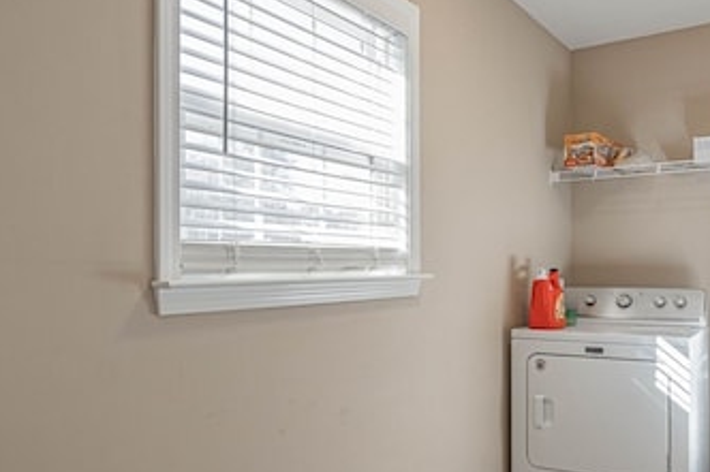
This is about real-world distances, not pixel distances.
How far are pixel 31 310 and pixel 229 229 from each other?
1.59 feet

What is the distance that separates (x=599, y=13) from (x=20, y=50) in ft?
8.51

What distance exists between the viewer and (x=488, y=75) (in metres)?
2.63

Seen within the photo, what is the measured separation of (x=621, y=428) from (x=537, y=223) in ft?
3.48

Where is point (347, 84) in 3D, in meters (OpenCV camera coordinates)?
(-0.01, -0.45, 1.91)

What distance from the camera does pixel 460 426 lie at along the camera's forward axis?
2.38 m

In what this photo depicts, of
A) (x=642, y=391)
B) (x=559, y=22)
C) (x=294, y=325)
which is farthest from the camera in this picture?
(x=559, y=22)

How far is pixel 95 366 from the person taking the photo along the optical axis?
1284 millimetres

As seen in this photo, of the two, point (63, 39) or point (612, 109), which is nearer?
point (63, 39)

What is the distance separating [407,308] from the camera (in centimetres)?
211

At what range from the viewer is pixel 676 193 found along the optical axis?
3027 mm

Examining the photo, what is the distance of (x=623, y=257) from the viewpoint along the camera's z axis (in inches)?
125

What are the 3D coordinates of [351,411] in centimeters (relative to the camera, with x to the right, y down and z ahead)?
(0, 53, 187)

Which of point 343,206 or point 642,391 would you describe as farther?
point 642,391

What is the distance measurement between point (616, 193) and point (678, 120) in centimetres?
47

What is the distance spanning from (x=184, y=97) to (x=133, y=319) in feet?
1.67

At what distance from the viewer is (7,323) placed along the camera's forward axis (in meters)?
1.17

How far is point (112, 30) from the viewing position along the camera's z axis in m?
1.35

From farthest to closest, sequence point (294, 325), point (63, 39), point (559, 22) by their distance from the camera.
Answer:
point (559, 22) > point (294, 325) > point (63, 39)

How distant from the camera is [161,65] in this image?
4.61 feet

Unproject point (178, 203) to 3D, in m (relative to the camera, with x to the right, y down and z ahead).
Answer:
(-0.38, -0.07, 1.43)

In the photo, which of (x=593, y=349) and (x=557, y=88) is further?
(x=557, y=88)

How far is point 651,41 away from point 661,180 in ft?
2.43
